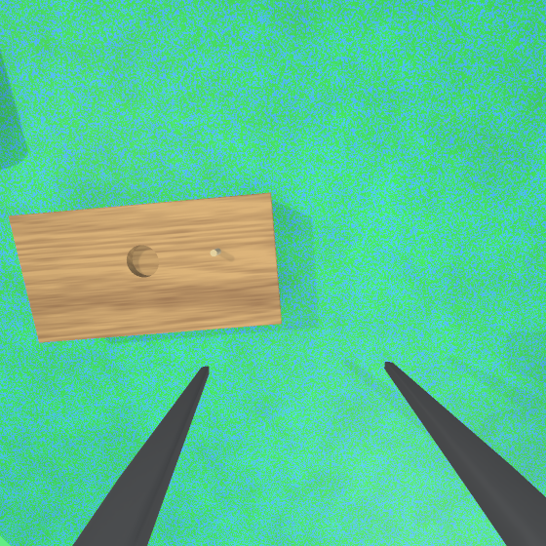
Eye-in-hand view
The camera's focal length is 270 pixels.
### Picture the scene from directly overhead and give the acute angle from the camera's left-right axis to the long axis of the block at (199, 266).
5°

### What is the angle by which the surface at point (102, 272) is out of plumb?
90°

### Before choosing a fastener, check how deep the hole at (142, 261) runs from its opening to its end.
7 mm

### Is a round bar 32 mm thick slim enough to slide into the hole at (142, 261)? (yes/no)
No

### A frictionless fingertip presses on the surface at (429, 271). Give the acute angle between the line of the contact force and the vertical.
0°

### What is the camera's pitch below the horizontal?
80°

